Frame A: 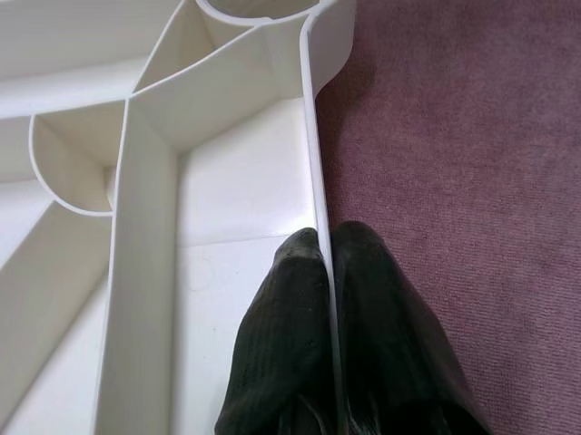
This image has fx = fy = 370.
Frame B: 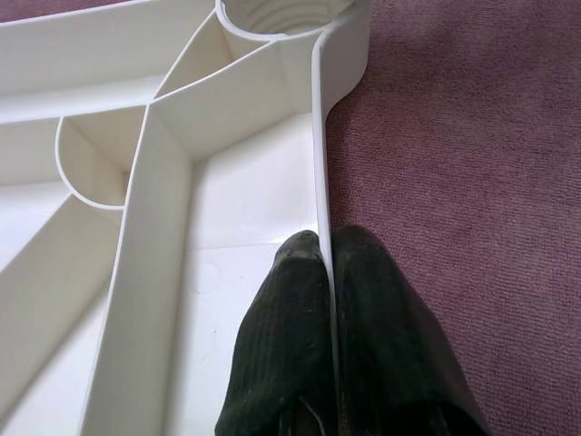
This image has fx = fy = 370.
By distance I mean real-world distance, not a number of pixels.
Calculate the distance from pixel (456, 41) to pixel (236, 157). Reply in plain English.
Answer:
As the crow flies, pixel (456, 41) to pixel (236, 157) is 11.4 cm.
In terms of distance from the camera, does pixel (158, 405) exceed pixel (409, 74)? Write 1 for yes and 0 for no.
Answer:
0
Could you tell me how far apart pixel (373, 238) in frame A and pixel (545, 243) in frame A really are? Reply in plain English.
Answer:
Pixel (373, 238) in frame A and pixel (545, 243) in frame A sit about 9.8 cm from each other.
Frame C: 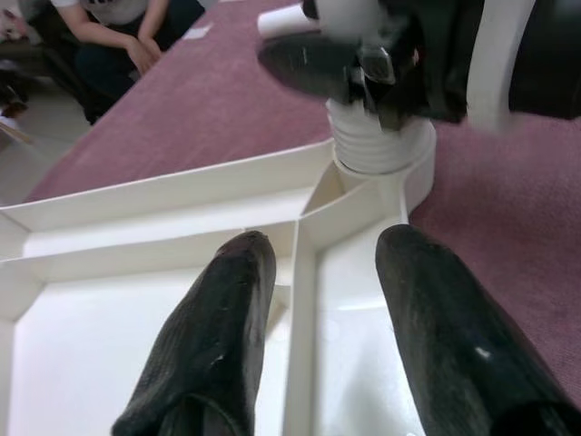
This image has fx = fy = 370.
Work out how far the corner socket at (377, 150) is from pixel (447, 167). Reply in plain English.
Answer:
The direct distance between the corner socket at (377, 150) and pixel (447, 167) works out to 7.5 cm.
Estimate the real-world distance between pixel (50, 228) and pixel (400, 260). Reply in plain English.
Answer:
Pixel (50, 228) and pixel (400, 260) are 37.5 cm apart.
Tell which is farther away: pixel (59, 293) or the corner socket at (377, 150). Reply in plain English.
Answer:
Comparing how far pixel (59, 293) and the corner socket at (377, 150) are from the camera, the farther is pixel (59, 293).
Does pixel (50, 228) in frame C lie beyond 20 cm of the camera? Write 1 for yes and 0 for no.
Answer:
1
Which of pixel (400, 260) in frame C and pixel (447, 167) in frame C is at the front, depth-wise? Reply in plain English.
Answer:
Of pixel (400, 260) in frame C and pixel (447, 167) in frame C, the lower depth value goes to pixel (400, 260) in frame C.
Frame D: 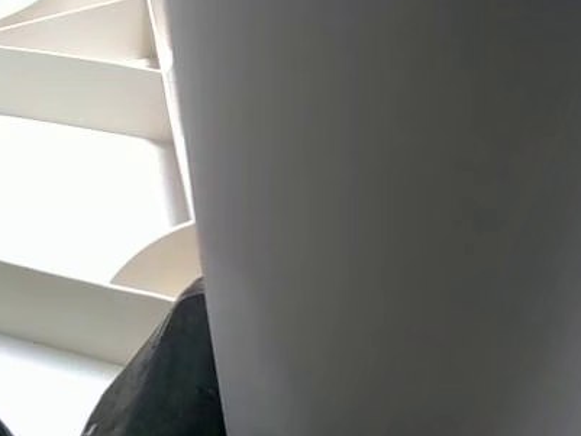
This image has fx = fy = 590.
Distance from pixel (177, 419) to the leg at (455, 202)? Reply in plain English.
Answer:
Pixel (177, 419) lies at a distance from the leg at (455, 202) of about 3.4 cm.
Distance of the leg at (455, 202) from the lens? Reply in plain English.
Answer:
The depth of the leg at (455, 202) is 5.2 cm.
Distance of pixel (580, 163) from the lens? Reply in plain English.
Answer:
Pixel (580, 163) is at a depth of 4.9 cm.
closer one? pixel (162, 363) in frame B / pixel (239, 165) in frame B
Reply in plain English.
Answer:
Of pixel (162, 363) in frame B and pixel (239, 165) in frame B, the camera is closer to pixel (162, 363) in frame B.
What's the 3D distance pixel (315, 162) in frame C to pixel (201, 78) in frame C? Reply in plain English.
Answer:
The actual distance between pixel (315, 162) in frame C and pixel (201, 78) in frame C is close to 30.1 cm.
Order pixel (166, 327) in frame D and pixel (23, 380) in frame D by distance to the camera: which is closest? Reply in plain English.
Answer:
Between pixel (166, 327) in frame D and pixel (23, 380) in frame D, the lens is nearest to pixel (166, 327) in frame D.
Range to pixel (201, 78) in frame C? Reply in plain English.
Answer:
Seen from the camera, pixel (201, 78) in frame C lies at a depth of 48.1 cm.
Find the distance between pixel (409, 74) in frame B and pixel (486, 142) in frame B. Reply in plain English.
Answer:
Straight-line distance, pixel (409, 74) in frame B to pixel (486, 142) in frame B: 4.8 cm.
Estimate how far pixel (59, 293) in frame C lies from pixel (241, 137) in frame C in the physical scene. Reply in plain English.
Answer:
Pixel (59, 293) in frame C lies at a distance from pixel (241, 137) in frame C of about 21.0 cm.
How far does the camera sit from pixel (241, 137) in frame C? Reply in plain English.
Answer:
The camera depth at pixel (241, 137) in frame C is 36.4 cm.
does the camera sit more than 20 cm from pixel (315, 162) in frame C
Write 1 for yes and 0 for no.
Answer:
1
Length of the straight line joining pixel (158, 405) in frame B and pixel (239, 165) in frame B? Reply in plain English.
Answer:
As the crow flies, pixel (158, 405) in frame B to pixel (239, 165) in frame B is 8.9 cm.
